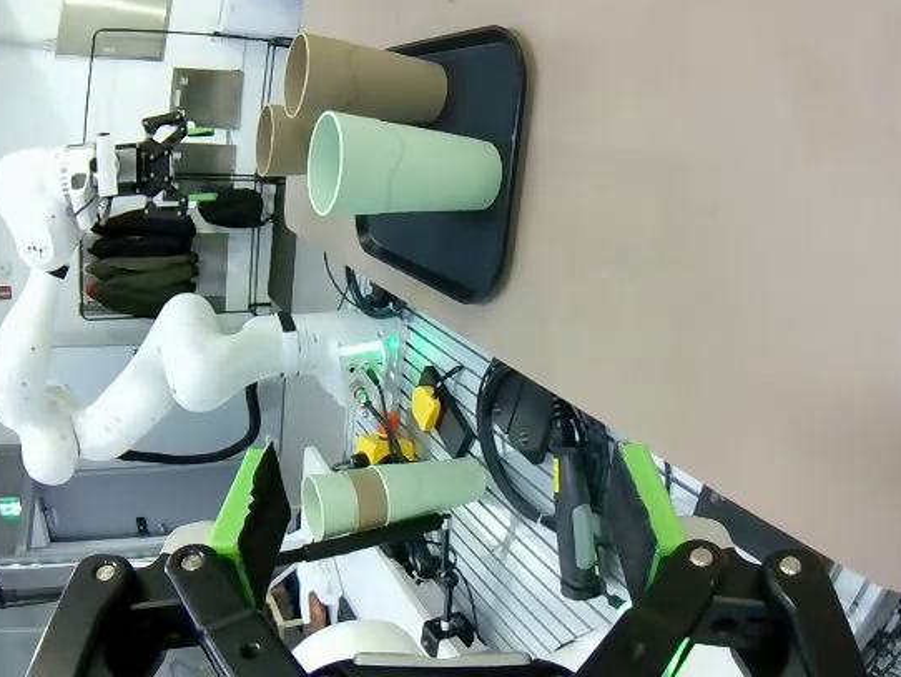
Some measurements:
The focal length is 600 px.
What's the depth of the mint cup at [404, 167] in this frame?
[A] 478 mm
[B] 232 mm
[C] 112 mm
[A] 478 mm

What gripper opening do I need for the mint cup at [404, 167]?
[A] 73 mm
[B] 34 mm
[A] 73 mm

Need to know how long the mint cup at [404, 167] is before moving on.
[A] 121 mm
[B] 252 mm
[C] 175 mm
[C] 175 mm

